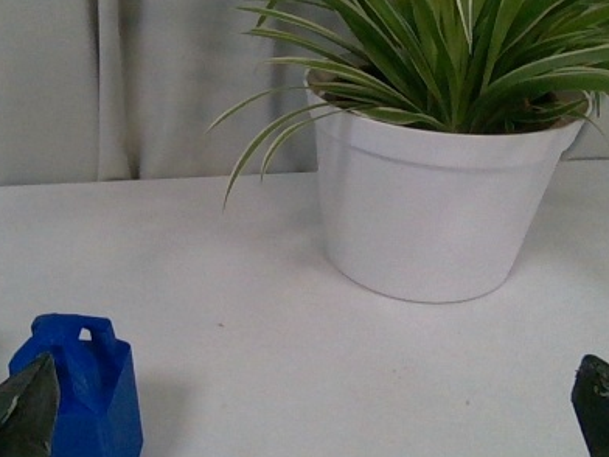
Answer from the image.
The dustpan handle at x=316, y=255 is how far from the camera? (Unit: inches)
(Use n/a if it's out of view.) n/a
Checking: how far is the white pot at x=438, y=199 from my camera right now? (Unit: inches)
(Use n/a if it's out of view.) 15
